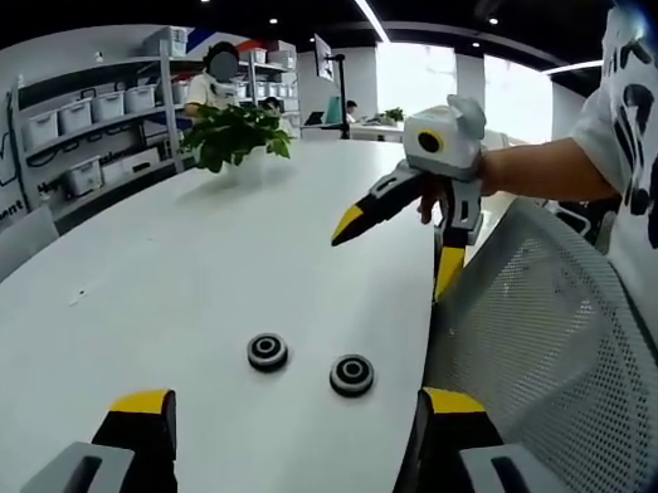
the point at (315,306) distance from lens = 34.3 cm
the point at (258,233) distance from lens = 53.5 cm
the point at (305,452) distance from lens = 17.7 cm
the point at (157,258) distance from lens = 46.1 cm
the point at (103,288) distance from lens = 37.1 cm
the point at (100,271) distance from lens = 42.6 cm
